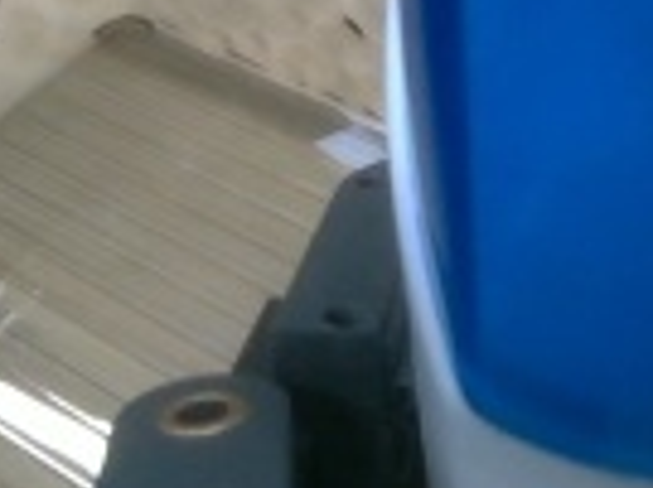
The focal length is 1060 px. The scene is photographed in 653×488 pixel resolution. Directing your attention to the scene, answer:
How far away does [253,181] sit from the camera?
0.298 metres

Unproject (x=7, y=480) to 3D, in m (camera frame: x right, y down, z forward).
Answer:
(-0.068, 0.052, 0.254)

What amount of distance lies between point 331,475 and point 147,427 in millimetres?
14

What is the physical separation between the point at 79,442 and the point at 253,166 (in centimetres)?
8.7

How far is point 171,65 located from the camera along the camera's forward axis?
331 millimetres

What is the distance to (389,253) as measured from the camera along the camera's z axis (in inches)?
3.39

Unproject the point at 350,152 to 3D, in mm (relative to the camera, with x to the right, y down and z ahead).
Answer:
(8, -26, 300)

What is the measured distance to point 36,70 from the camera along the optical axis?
1.078ft

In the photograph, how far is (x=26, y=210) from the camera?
303 millimetres

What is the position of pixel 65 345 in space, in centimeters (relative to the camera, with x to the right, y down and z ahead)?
(-6.1, 2.4, 27.4)

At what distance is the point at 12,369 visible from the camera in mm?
272

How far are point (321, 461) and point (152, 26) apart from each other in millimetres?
283

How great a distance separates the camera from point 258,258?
281mm

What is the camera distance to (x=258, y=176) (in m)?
0.299

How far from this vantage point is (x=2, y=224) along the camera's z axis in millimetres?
301

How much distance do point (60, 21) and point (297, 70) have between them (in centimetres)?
7.3
